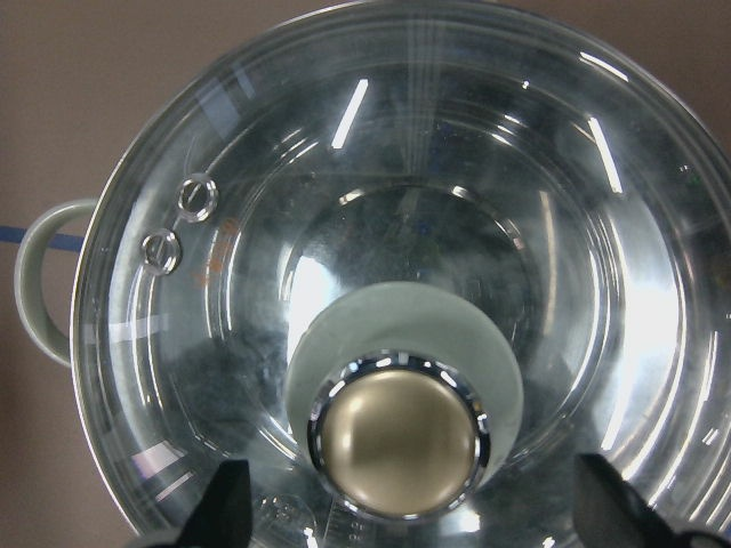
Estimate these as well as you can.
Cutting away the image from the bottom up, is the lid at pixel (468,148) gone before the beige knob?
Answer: No
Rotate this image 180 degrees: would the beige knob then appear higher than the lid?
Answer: Yes
